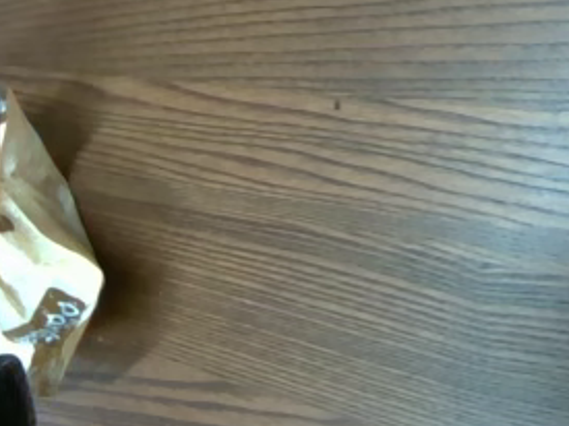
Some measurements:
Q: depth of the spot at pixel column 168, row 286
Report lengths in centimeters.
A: 40.9 cm
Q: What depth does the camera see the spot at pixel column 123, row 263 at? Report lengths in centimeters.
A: 42.6 cm
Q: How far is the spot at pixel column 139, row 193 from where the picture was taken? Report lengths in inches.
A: 16.5 in
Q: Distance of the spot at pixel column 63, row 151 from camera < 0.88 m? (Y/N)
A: Y
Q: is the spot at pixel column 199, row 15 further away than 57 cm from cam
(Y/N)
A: N
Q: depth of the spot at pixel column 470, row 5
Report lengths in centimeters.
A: 31.0 cm
